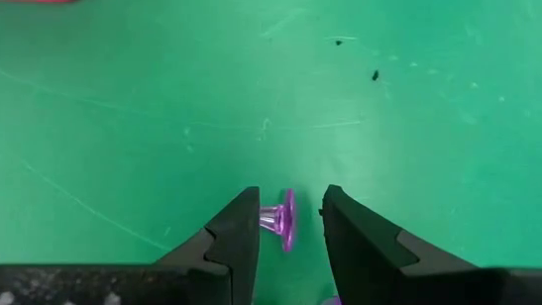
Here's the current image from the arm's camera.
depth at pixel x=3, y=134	12.6 cm
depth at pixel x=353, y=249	7.7 cm
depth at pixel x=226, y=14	13.8 cm
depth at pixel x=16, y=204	12.3 cm
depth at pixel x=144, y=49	13.4 cm
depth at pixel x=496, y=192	13.4 cm
